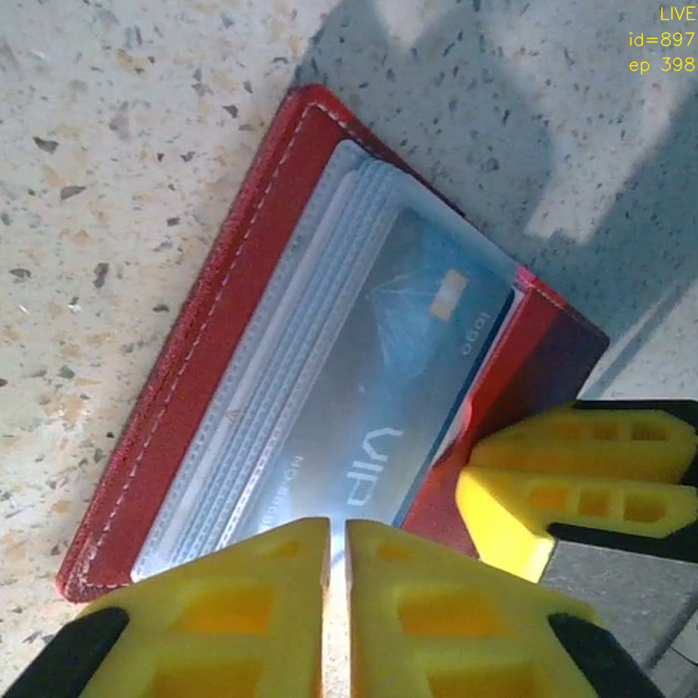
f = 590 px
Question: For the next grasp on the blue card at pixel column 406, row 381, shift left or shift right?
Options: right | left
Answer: right

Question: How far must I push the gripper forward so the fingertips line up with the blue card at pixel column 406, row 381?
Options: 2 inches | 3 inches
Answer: 2 inches

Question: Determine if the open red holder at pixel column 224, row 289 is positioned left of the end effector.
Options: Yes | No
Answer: Yes

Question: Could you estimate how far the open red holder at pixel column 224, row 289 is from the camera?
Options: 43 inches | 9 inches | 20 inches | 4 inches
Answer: 4 inches

